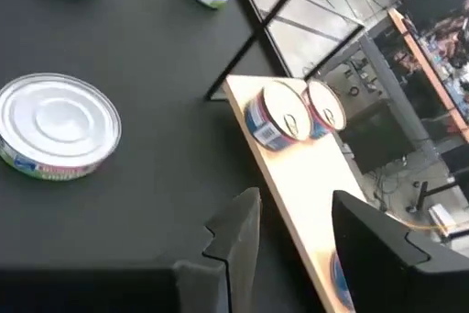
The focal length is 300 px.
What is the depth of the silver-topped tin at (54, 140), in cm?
24.9
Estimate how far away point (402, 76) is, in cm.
303.3
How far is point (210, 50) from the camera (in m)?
0.460
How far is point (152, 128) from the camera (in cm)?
32.5
